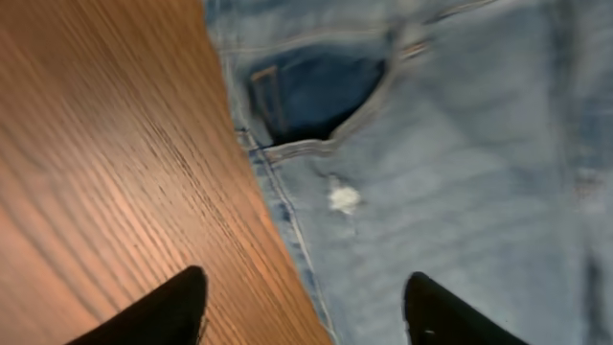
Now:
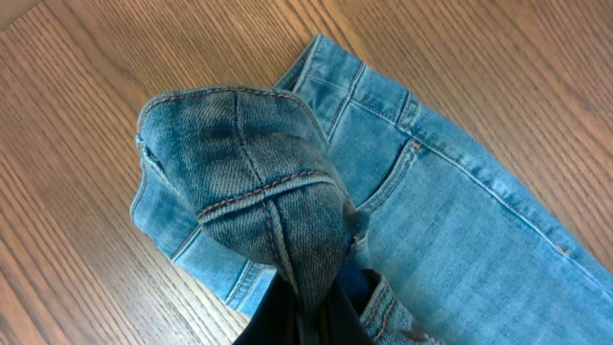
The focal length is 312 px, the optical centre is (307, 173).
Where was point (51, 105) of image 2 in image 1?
out of view
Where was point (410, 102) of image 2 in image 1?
out of view
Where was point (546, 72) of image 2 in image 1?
out of view
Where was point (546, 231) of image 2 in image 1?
out of view
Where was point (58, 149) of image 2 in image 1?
out of view
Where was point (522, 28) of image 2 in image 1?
out of view
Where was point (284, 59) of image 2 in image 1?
out of view
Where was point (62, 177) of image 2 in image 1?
out of view
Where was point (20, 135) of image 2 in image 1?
out of view
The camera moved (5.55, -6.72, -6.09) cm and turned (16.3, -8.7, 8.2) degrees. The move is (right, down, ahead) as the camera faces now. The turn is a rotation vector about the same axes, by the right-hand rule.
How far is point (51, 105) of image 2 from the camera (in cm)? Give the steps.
Match in image 1: out of view, so can't triangulate
Depth ≈ 24.8 cm
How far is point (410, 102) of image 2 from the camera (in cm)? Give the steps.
Match in image 1: out of view, so can't triangulate
Depth ≈ 24.3 cm
